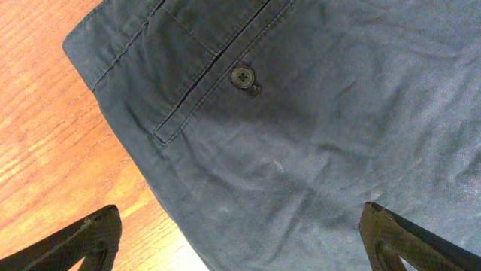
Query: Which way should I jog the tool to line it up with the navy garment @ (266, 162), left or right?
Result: Right.
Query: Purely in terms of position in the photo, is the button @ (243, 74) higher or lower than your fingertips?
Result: Higher.
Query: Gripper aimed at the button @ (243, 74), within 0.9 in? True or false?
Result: False.
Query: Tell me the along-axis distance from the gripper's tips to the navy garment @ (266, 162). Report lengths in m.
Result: 0.072 m.
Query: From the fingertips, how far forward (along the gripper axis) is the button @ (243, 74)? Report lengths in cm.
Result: 9.5 cm.
